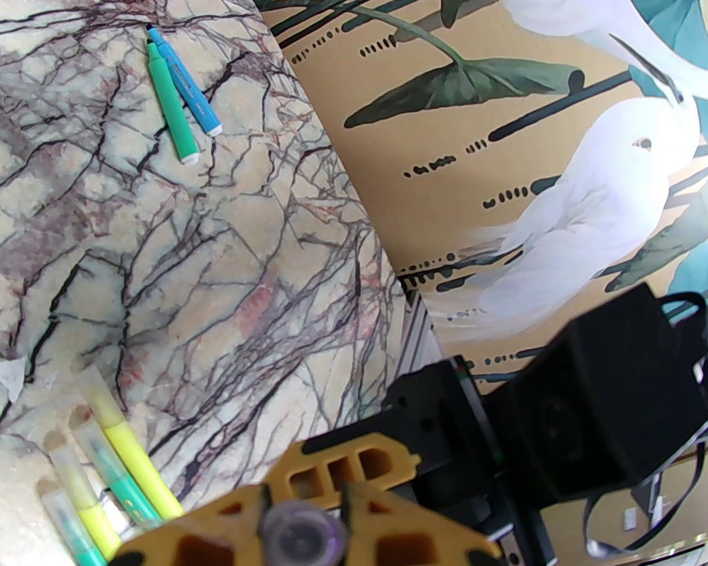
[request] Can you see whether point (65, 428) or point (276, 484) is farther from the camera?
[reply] point (65, 428)
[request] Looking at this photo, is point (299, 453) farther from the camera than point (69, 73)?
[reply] nope
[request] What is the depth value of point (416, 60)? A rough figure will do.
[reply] 57 cm
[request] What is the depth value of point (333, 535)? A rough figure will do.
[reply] 7 cm
